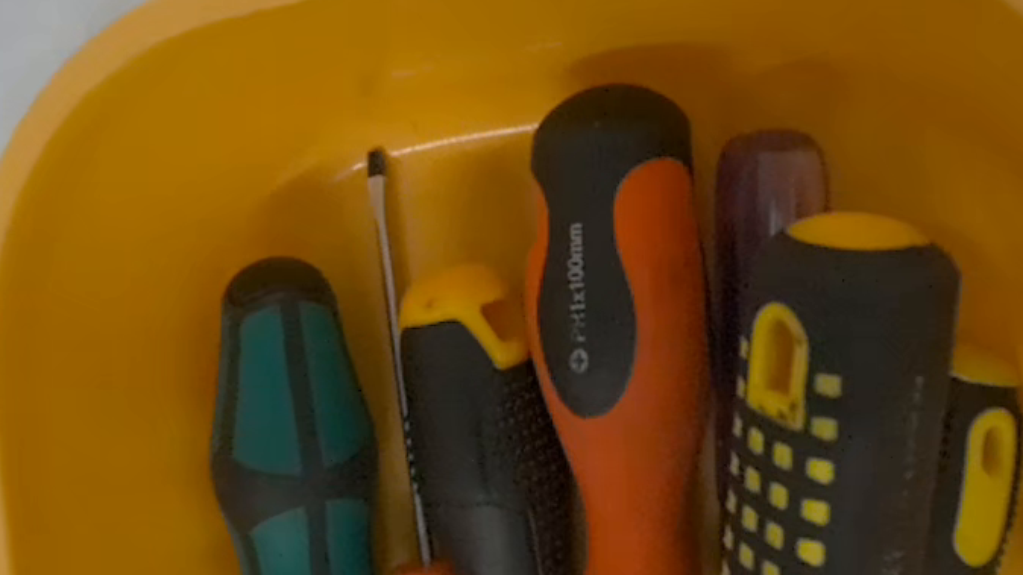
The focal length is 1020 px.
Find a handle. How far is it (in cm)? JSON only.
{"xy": [287, 413], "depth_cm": 17.9}
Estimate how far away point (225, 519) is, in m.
0.186
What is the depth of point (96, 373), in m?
0.166
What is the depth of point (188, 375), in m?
0.188
